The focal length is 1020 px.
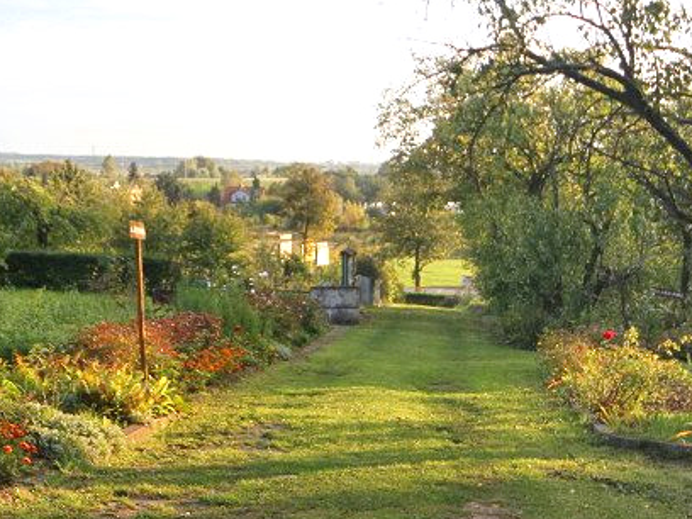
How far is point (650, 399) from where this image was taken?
1212cm

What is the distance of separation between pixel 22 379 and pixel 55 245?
25355mm

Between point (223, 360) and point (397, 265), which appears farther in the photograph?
point (397, 265)

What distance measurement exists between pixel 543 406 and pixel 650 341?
656 centimetres

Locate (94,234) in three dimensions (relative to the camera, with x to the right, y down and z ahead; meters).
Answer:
(-8.68, -0.85, 34.89)

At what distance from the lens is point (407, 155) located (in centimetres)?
3541

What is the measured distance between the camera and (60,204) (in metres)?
35.2

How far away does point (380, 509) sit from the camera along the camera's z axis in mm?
7402

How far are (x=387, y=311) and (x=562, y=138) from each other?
20.1 metres

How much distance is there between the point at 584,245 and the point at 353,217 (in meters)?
48.0

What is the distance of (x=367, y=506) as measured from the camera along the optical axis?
24.6 ft

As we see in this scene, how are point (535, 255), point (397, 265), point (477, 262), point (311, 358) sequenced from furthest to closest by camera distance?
1. point (397, 265)
2. point (477, 262)
3. point (535, 255)
4. point (311, 358)

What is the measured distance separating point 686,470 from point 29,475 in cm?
569

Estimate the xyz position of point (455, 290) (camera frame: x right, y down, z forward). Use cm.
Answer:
(608, 175, 5743)

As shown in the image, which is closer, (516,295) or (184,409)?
(184,409)

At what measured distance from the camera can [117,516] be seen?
6.87 m

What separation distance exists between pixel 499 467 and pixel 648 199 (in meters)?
3.03

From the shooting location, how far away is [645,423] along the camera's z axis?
438 inches

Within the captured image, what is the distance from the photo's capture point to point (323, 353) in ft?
60.0

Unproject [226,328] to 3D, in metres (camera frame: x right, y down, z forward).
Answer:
(-1.87, 1.07, 15.92)

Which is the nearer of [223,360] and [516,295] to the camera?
[223,360]

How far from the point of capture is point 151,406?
10.5 metres

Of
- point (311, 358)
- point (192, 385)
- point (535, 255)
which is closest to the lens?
point (192, 385)
